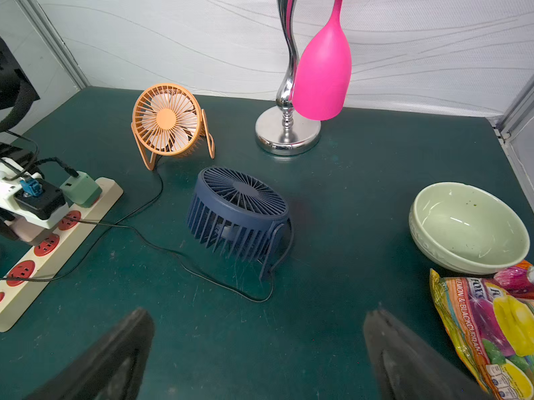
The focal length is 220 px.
Input: Is the gripper more to the left than the green plug is?
Output: no
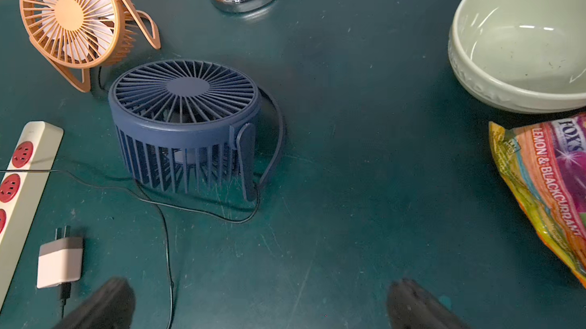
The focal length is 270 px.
Input: Is the gripper more to the left than the orange desk fan at (76, 6) is?
Output: no
